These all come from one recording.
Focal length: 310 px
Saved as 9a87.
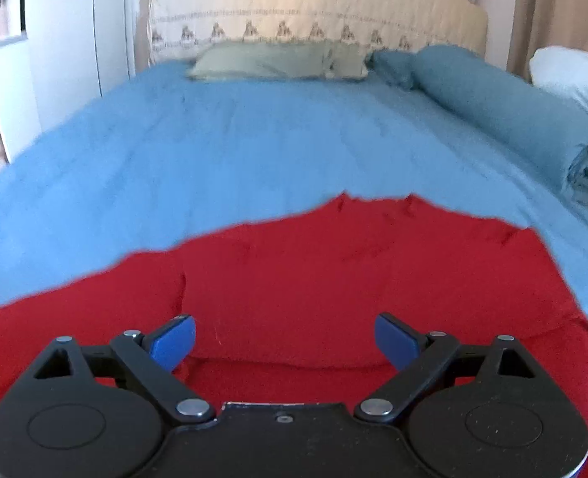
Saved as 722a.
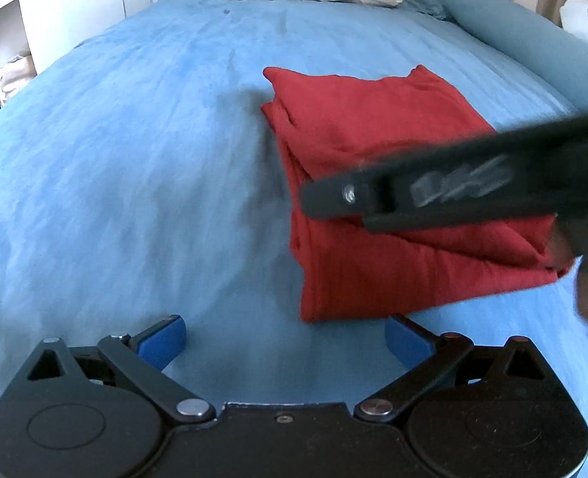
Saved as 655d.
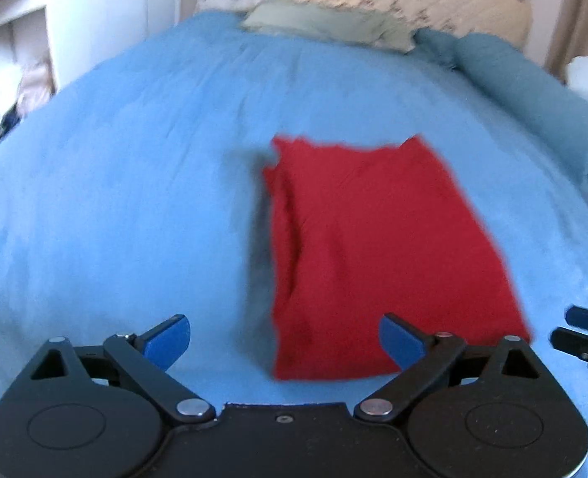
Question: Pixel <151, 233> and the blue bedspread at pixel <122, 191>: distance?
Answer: approximately 7 centimetres

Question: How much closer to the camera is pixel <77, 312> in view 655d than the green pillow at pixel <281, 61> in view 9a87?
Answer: 83 centimetres

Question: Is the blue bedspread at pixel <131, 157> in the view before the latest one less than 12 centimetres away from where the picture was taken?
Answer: no

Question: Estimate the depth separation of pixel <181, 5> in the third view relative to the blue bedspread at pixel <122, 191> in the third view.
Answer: approximately 101 centimetres

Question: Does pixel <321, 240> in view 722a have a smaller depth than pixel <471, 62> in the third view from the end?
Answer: yes

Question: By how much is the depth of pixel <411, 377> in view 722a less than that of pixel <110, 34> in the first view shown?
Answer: 100 centimetres

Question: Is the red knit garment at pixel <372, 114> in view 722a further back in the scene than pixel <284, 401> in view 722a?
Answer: yes

